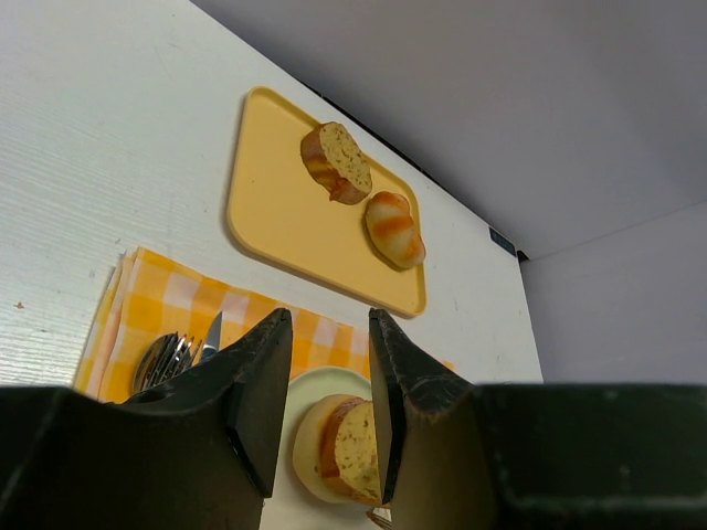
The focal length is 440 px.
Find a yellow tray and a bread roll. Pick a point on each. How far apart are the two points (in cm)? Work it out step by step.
Yellow tray: at (283, 218), depth ≈ 47.3 cm
Bread roll: at (333, 157), depth ≈ 53.0 cm
Offset in the image plane ≈ 9.7 cm
Depth offset = 53.0 - 47.3 = 5.7 cm
Distance = sqrt(offset in the image plane^2 + depth offset^2) = sqrt(9.7^2 + 5.7^2) = 11.3 cm
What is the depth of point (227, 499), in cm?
7.4
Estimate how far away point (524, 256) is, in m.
0.98
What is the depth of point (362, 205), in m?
0.59
